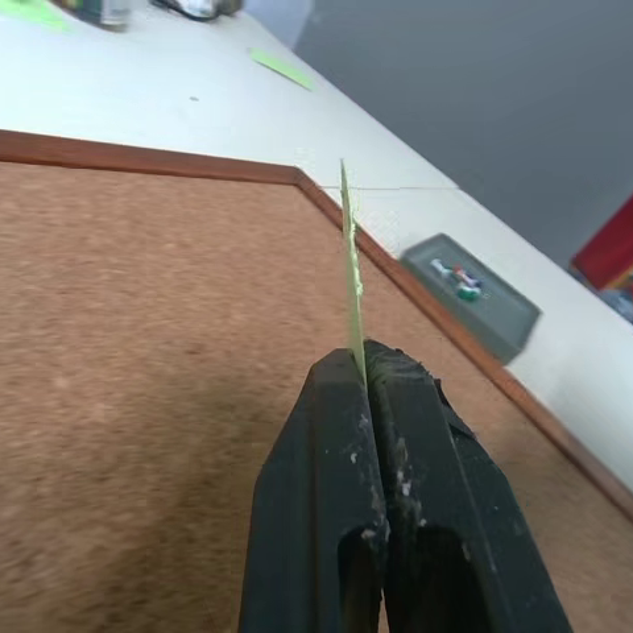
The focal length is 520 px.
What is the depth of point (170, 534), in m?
0.115
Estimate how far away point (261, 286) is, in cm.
21.1
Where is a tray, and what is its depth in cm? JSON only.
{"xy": [487, 310], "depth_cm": 35.1}
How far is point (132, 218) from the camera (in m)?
0.201
